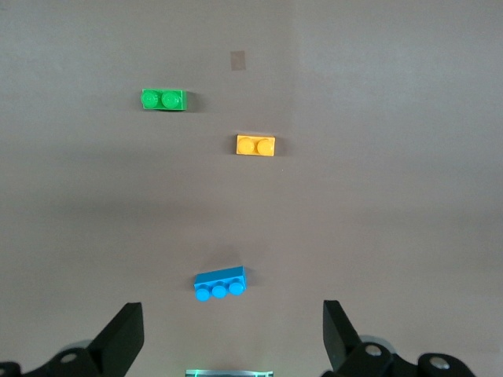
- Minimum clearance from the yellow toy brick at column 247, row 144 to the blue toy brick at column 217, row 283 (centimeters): 22.0
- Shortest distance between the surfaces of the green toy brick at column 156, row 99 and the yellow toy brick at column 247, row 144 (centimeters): 9.3
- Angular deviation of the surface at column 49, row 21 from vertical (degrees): 90
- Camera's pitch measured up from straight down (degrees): 14
